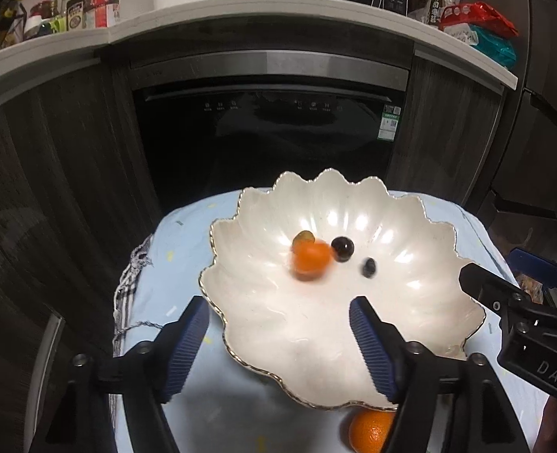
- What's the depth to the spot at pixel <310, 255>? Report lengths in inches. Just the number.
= 9.7
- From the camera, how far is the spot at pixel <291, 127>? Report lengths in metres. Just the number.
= 0.476
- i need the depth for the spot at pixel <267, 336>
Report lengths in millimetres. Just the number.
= 196
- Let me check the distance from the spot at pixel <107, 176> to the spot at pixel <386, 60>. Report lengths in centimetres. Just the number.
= 61.9
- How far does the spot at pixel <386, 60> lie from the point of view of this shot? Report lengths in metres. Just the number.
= 0.362
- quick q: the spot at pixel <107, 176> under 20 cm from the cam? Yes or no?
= no
